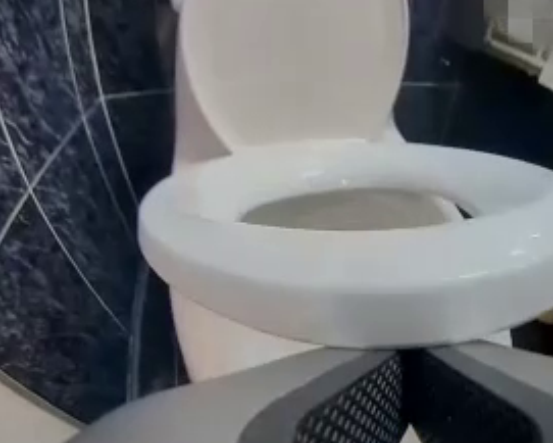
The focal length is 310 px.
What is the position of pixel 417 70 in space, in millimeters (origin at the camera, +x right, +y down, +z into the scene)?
(349, -403, 693)

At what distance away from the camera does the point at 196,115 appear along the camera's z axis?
1.605ft

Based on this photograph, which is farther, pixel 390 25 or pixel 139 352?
pixel 139 352

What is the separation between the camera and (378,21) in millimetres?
417

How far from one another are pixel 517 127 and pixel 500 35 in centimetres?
52.1

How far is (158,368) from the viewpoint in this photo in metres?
0.78

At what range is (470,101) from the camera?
29.97 inches

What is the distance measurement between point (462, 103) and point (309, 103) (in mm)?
596

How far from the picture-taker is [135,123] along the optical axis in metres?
0.75

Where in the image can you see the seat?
(368, 225)

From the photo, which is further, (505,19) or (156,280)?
(156,280)

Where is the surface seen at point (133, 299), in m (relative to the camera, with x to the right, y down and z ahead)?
(-0.355, 0.190, 0.797)

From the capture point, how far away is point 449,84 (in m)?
0.72

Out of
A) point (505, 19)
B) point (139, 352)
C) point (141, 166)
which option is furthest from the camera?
point (141, 166)

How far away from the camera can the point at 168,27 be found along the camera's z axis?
60.8 centimetres

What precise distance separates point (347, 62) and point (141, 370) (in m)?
0.78

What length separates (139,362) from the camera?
2.402 feet

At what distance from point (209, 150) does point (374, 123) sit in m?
0.28
